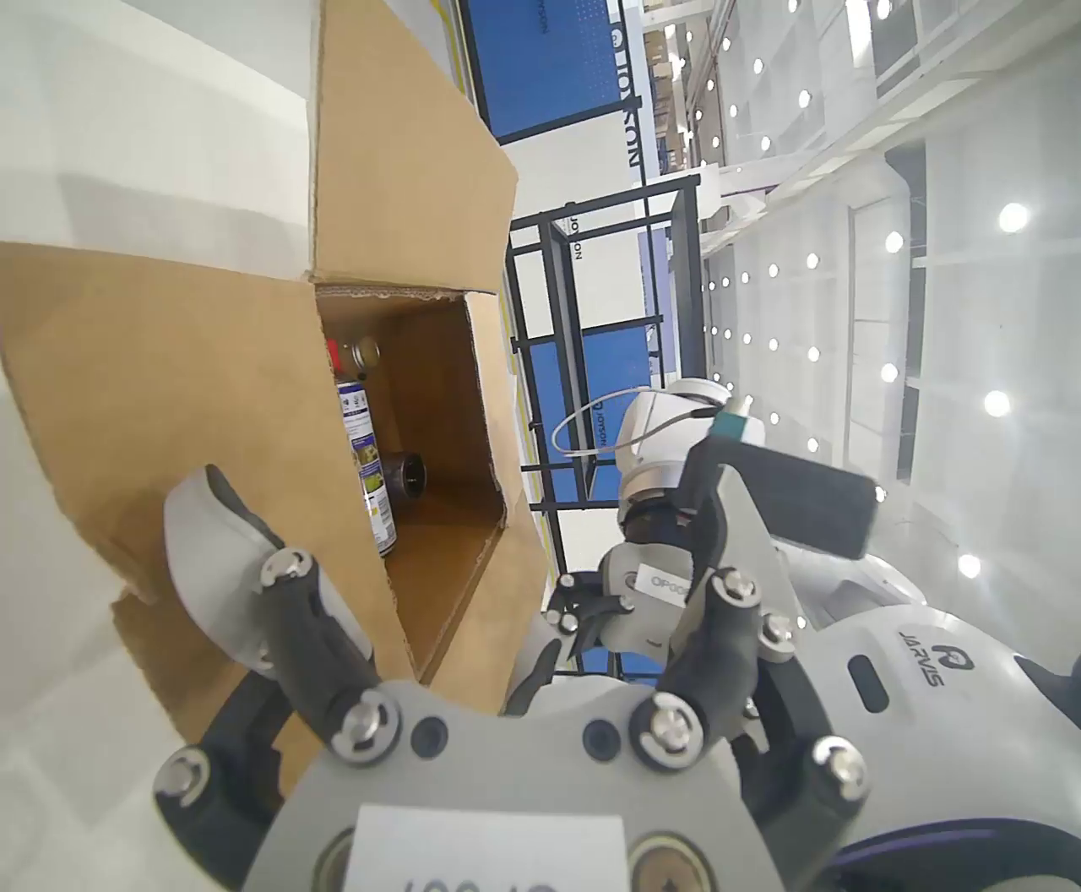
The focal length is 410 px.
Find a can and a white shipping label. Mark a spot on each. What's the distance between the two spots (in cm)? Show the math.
Can: pixel (350, 391), depth ≈ 33.1 cm
White shipping label: pixel (403, 850), depth ≈ 4.5 cm
Offset across the image ≈ 15.7 cm
Depth offset = 33.1 - 4.5 = 28.6 cm
Total distance = √(offset across the image² + depth offset²) = √(15.7² + 28.6²) = 32.6 cm
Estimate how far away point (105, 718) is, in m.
0.195
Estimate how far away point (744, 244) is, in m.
5.613
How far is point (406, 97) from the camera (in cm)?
19.2
